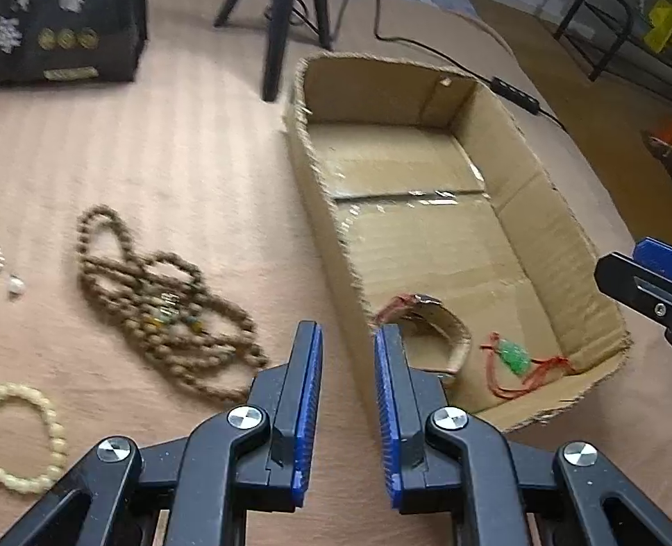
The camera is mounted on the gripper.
1. How far back from the lens is point <434, 81>?
Depth: 0.319 meters.
2. Hey, which is nearer the camera, point <417, 539> or point <558, 479>?
I'd say point <558, 479>.
3. is point <203, 295> nearer to camera compared to point <591, 214>
Yes
